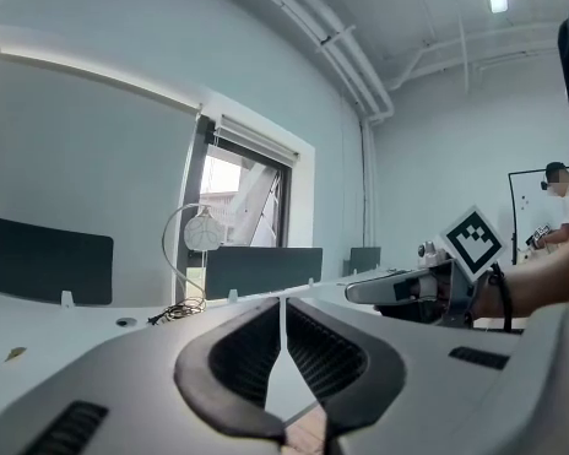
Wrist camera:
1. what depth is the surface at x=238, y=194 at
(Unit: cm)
approximately 130.2cm
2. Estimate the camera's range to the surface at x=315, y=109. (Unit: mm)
approximately 1354mm
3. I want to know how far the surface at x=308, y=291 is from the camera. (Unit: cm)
approximately 107.6cm
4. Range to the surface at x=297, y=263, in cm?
approximately 107.6cm
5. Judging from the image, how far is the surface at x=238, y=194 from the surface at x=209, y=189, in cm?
approximately 24.0cm
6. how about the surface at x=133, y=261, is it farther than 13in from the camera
yes
